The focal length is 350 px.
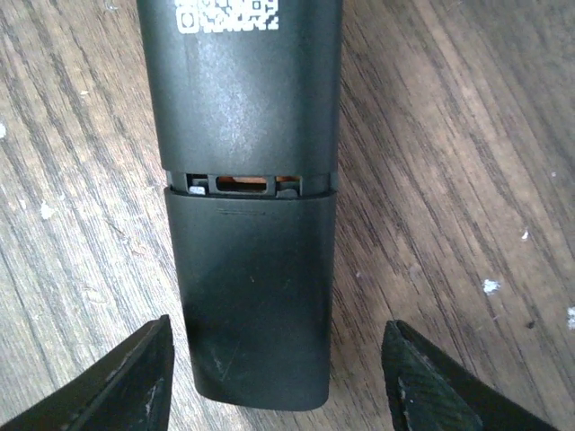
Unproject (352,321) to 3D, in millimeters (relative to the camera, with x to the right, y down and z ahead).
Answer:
(20, 32, 104)

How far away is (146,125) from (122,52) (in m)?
0.03

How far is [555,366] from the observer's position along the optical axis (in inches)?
3.83

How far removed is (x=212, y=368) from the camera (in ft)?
0.29

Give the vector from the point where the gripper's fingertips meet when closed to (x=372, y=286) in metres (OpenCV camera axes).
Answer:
(0.024, -0.013, 0.008)

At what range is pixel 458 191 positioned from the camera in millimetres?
100

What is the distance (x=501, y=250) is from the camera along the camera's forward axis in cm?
9.9

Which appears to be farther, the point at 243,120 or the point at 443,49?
the point at 443,49

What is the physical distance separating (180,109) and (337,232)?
57 millimetres

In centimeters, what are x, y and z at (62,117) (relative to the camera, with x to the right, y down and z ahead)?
(-7.5, -3.3, 11.6)

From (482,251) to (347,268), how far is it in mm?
39

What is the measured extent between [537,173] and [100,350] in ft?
0.47

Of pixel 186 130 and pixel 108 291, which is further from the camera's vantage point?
pixel 108 291

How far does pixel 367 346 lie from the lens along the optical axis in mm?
81

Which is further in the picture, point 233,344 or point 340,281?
point 340,281

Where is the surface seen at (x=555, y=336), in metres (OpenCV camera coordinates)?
(0.076, 0.034, 0.097)

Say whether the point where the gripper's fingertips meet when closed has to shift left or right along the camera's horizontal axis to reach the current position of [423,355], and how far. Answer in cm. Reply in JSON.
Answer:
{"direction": "right", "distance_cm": 2.6}

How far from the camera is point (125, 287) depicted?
0.373ft

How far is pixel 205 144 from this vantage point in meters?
0.07

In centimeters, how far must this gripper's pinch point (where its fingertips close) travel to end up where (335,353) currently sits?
1.8

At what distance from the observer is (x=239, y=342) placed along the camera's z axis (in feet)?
0.27

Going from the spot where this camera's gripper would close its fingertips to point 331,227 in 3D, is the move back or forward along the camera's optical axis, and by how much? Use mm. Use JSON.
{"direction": "back", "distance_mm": 17}

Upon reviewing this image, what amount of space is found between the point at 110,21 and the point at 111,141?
0.130 ft

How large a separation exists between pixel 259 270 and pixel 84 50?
9.8cm

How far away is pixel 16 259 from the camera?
0.12 metres
